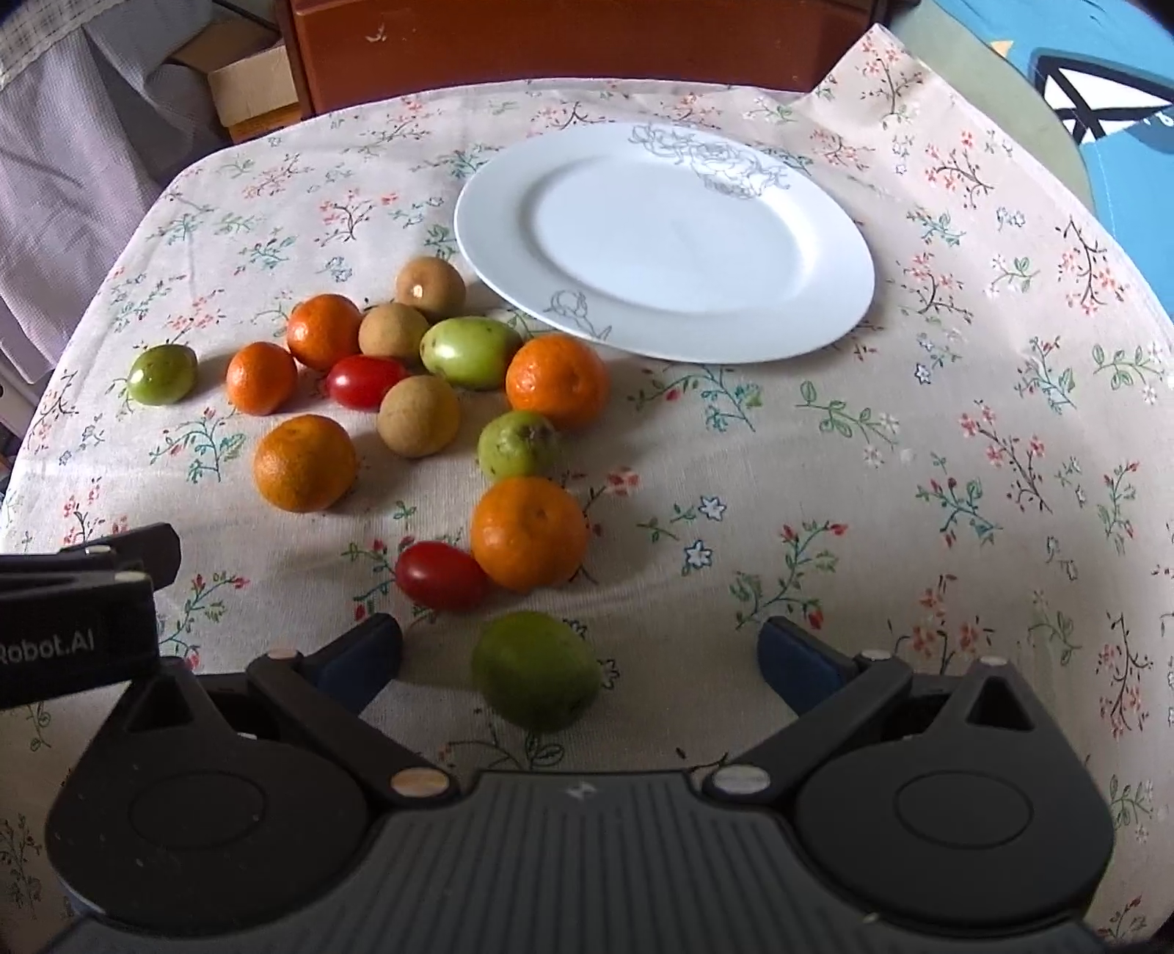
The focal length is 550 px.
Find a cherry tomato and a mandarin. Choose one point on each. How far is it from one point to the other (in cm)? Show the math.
Cherry tomato: pixel (439, 576), depth ≈ 14.7 cm
Mandarin: pixel (527, 532), depth ≈ 14.1 cm
Offset in the image plane ≈ 2.8 cm
Depth offset = 14.7 − 14.1 = 0.6 cm
Distance = √(offset in the image plane² + depth offset²) = √(2.8² + 0.6²) = 2.9 cm
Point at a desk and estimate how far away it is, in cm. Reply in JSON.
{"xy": [953, 381], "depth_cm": 20.3}
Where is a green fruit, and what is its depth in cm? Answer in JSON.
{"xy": [533, 670], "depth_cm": 12.4}
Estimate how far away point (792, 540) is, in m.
0.167
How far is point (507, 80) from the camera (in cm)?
31.5
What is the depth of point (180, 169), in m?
0.377
